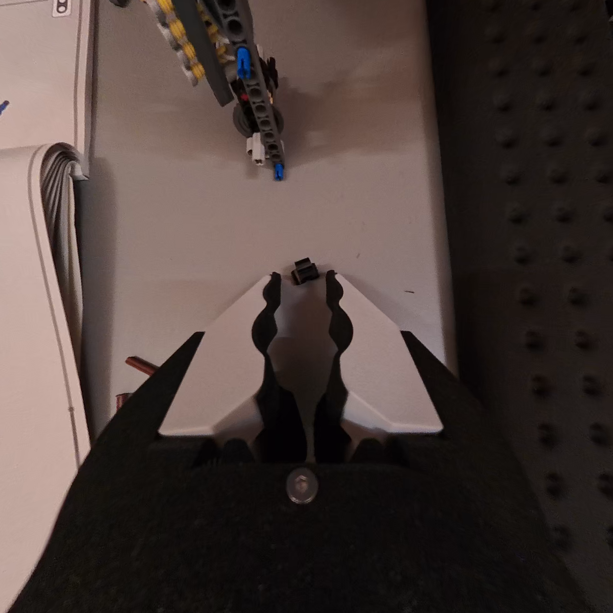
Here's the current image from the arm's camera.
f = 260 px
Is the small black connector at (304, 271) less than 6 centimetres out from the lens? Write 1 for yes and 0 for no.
0
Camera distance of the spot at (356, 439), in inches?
The spot at (356, 439) sits about 2.9 inches away.
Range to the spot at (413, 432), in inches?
Approximately 2.5 inches.
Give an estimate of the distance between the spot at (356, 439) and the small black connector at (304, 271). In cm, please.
The distance is about 9.5 centimetres.
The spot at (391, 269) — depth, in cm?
Maybe 15.4 centimetres.
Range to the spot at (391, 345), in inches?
The spot at (391, 345) sits about 3.5 inches away.
